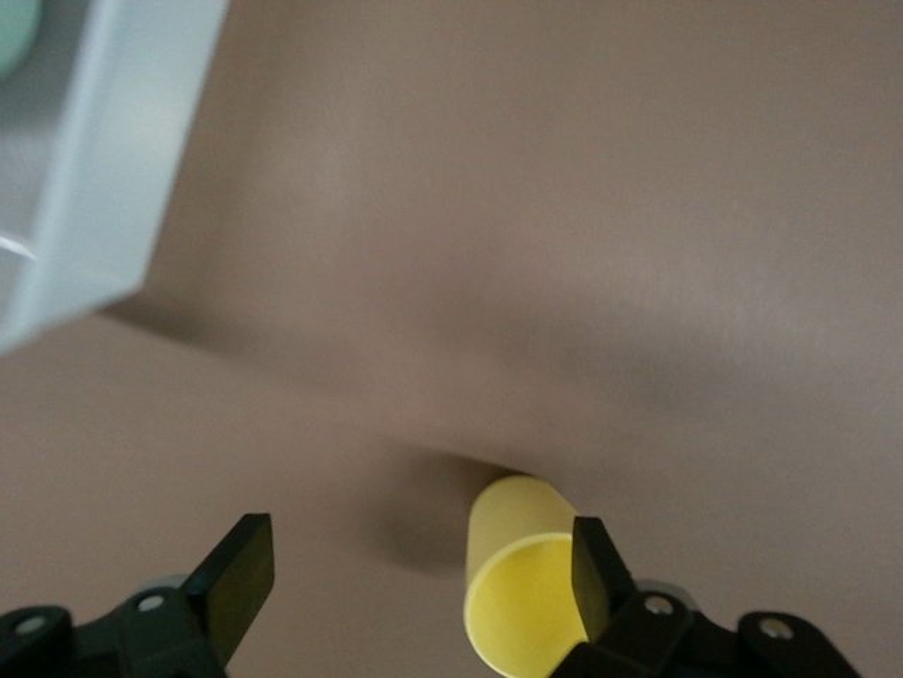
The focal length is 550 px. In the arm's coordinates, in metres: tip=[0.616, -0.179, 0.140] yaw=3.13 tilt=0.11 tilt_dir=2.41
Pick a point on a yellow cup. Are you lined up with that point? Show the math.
Yellow cup: pixel (522, 617)
Going straight down, the gripper lands at: (416, 419)
Offset right in the picture ≈ 0.050 m
Offset up in the picture ≈ -0.093 m
Picture right, in the arm's axes = (cos(yaw), sin(yaw)) = (cos(3.13), sin(3.13)) = (-1.000, 0.012)
Picture up, in the arm's axes = (-sin(yaw), cos(yaw)) = (-0.012, -1.000)
Move = offset right × picture right + offset up × picture up = 0.050 × (-1.000, 0.012) + (-0.093) × (-0.012, -1.000) = (-0.049, 0.094) m
New position = tip + move = (0.616, -0.179) + (-0.049, 0.094) = (0.567, -0.085) m
Length of the move = √((-0.049)² + 0.094²) = 0.106 m
Lined up (within 0.02 m)? 0.106 ≥ 0.02, so no
